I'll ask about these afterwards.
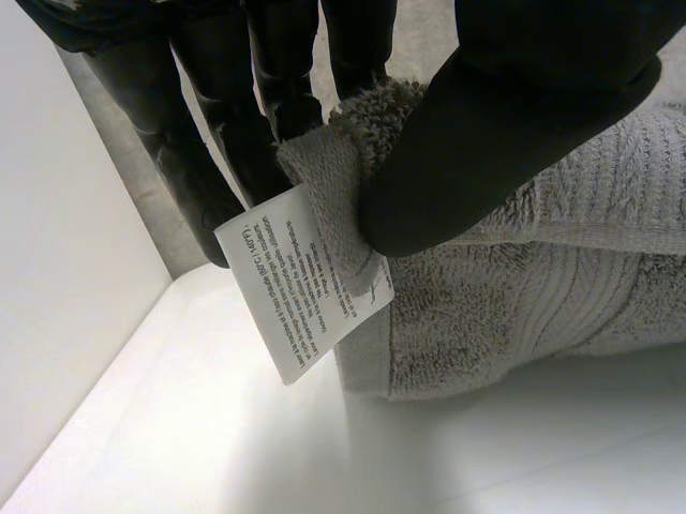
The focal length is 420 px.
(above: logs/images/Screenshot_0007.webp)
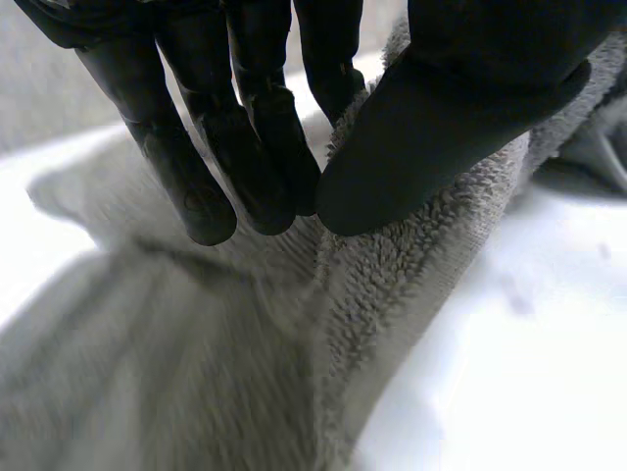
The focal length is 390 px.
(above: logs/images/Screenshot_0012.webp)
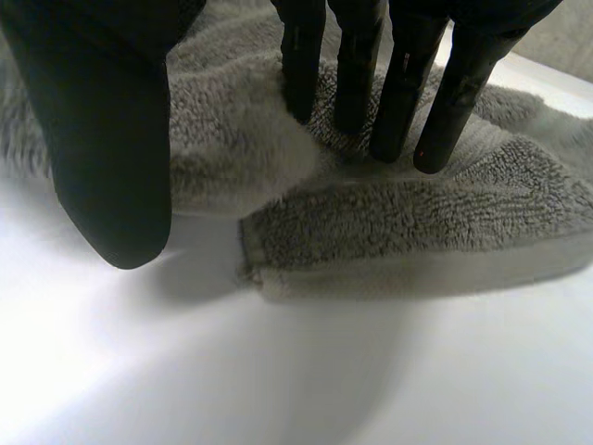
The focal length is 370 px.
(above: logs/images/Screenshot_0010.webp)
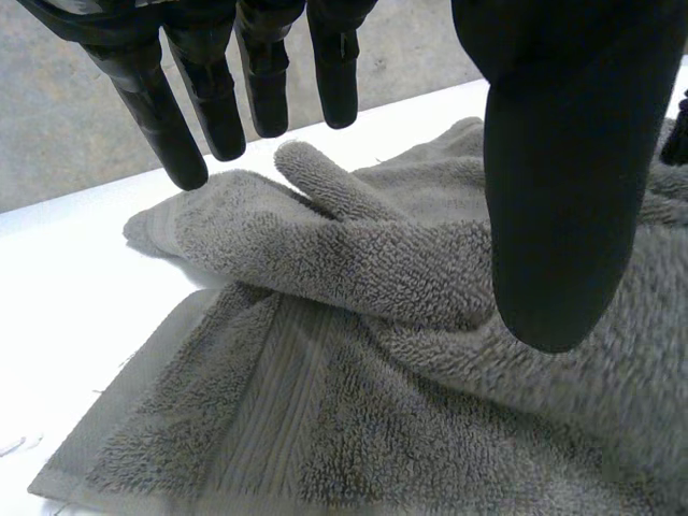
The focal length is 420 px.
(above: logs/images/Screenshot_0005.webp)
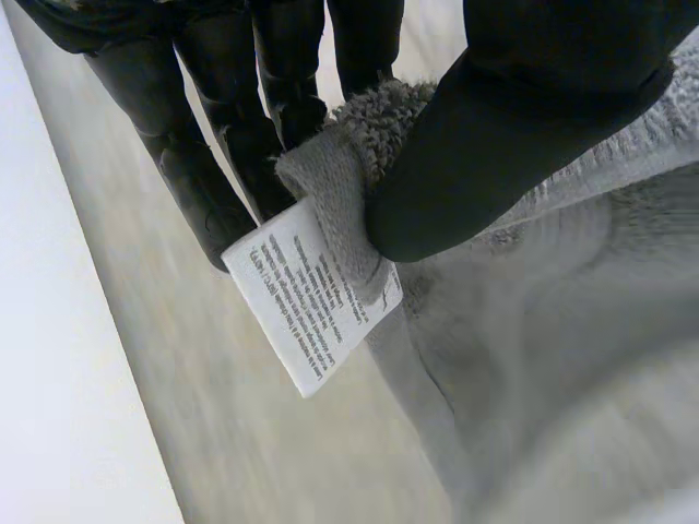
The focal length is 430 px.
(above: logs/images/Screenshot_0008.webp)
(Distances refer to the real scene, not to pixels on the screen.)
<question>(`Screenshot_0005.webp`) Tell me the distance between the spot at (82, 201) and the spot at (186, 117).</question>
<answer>Straight line: 208 mm.</answer>
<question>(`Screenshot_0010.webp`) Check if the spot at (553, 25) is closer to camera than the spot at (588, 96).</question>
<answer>No</answer>
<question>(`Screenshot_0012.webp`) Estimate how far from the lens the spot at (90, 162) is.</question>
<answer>It's about 548 mm away.</answer>
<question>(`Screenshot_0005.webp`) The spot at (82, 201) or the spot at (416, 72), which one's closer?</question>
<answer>I'd say the spot at (82, 201).</answer>
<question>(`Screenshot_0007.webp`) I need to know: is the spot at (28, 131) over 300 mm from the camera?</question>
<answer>Yes</answer>
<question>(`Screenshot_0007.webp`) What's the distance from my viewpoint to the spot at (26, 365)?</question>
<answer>Roughly 355 mm from the viewpoint.</answer>
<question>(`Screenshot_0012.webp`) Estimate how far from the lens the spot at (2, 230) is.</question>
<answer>Its depth is about 402 mm.</answer>
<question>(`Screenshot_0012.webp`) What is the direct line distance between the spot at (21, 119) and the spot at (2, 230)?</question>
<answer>approx 284 mm</answer>
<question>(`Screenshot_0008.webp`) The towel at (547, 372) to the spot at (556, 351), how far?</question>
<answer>That's roughly 32 mm.</answer>
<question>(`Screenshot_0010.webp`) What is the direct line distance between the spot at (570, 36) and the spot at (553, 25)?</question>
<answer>Somewhere around 32 mm.</answer>
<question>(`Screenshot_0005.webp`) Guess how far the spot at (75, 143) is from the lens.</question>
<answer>Roughly 641 mm from the viewpoint.</answer>
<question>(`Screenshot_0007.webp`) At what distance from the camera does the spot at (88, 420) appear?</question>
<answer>The spot at (88, 420) sits about 362 mm away.</answer>
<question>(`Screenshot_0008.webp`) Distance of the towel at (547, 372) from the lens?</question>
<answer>The depth is 569 mm.</answer>
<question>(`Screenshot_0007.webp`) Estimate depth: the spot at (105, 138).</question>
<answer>Maybe 616 mm.</answer>
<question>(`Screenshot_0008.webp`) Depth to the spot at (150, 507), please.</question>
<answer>Looks like 513 mm.</answer>
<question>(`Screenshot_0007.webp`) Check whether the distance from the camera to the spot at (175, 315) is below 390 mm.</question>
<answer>No</answer>
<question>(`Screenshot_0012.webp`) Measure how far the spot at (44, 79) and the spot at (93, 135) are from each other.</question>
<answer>Approximately 100 mm.</answer>
